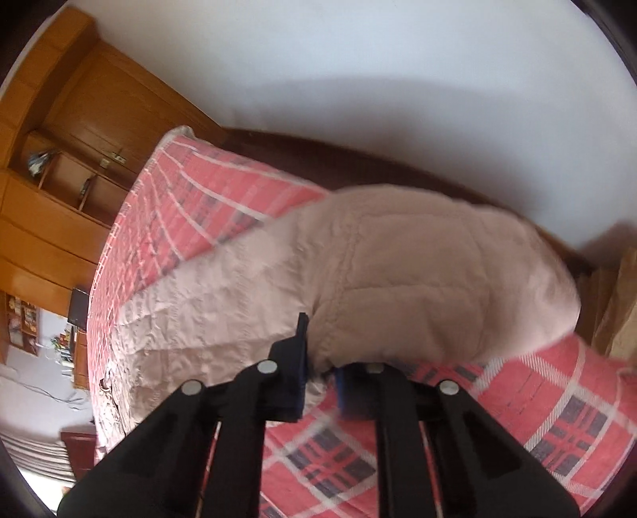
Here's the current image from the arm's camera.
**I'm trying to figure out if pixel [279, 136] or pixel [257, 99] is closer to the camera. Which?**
Pixel [257, 99].

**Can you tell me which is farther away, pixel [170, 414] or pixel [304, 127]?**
Pixel [304, 127].

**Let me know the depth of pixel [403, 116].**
~61.1 cm.

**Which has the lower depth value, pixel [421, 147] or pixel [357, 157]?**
Pixel [421, 147].

